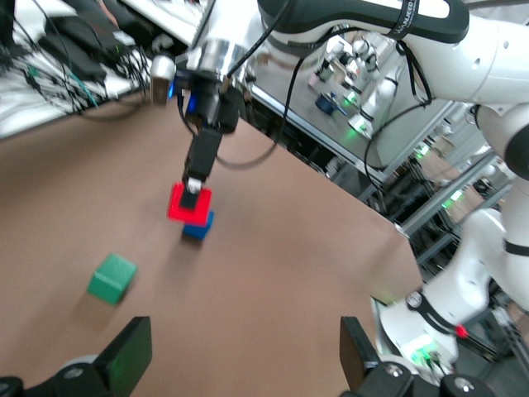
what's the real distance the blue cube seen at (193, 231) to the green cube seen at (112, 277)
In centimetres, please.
about 23.7 cm
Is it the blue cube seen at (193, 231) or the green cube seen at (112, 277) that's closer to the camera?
the green cube
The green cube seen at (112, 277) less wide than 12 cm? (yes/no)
yes
